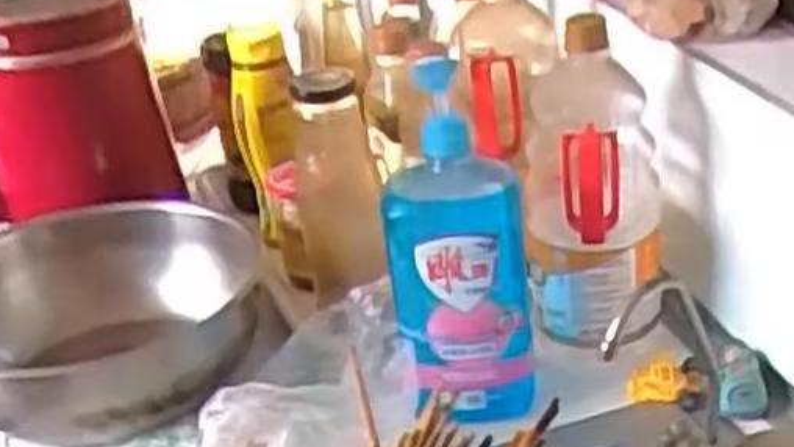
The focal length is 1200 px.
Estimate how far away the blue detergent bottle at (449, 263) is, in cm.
93.6
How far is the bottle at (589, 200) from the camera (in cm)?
101.2
